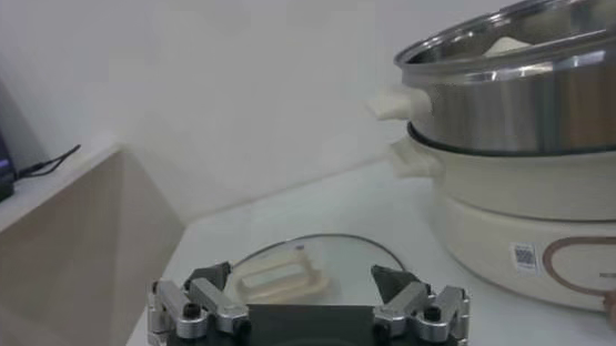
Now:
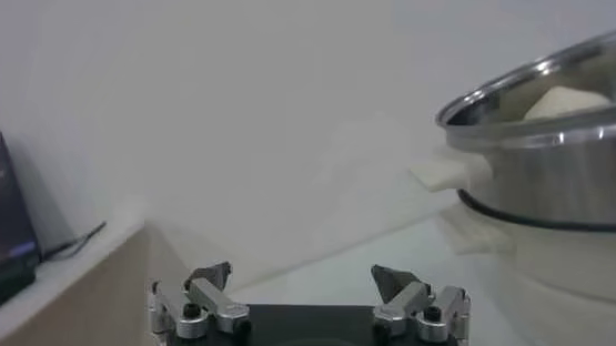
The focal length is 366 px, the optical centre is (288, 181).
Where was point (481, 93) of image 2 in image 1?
[439, 39]
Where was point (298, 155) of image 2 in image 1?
[270, 90]
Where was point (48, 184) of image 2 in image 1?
[19, 103]
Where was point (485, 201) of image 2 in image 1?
[425, 133]
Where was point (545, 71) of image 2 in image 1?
[497, 23]
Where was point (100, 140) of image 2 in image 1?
[73, 61]
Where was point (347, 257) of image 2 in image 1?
[311, 189]
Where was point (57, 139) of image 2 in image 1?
[26, 56]
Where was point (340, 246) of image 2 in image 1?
[305, 179]
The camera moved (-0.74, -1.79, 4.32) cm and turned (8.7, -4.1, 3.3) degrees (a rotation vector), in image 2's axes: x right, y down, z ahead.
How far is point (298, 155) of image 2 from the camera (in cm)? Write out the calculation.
In image 1: (270, 90)
Lens distortion: small
Without the rotation = (270, 90) rotated by (-8.7, 4.1, -3.3) degrees = (293, 148)
Disparity in y = 148 − 155 = -7 px, too small to triangulate
Depth by eye ≈ 63.1 cm
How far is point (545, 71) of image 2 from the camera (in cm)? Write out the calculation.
In image 1: (497, 23)
Lens distortion: small
Without the rotation = (497, 23) rotated by (-8.7, 4.1, -3.3) degrees = (512, 68)
Disparity in x = 512 − 545 = -33 px
Pixels from centre = 512 − 288 = 224 px
Depth = (focal length × move right − pixels from centre × move ahead) ÷ disparity = (366 × (-0.74) − 224 × 4.32) ÷ (-33) = (-270.84 − 967.68) ÷ (-33) = -1238.52 ÷ (-33) = 37.5 cm
